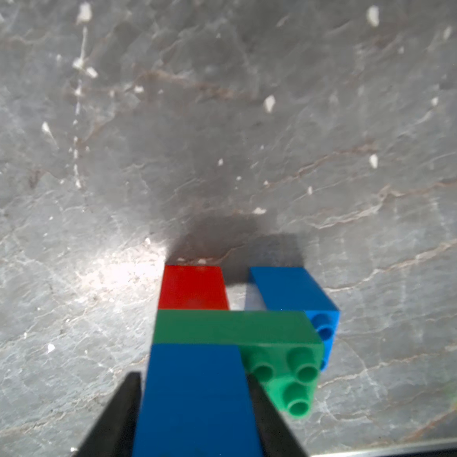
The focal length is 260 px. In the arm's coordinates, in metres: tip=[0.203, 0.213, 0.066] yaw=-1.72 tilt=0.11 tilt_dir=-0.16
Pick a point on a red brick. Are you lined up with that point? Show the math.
Red brick: pixel (192, 287)
Going straight down, the gripper lands at: (195, 290)
Gap right in the image ≈ -0.001 m
Gap up in the image ≈ 0.016 m
Image right, in the arm's axes = (cos(yaw), sin(yaw)) = (cos(-1.72), sin(-1.72)) = (-0.149, -0.989)
Image up, in the arm's axes = (-sin(yaw), cos(yaw)) = (0.989, -0.149)
Move = gap right * image right + gap up * image up = -0.001 * (-0.149, -0.989) + 0.016 * (0.989, -0.149) = (0.016, -0.001) m
New position = tip + move = (0.203, 0.213) + (0.016, -0.001) = (0.219, 0.212) m
Distance to move = sqrt(0.016^2 + (-0.001)^2) = 0.016 m
Lined up (within 0.02 m)? 0.016 < 0.02, so yes
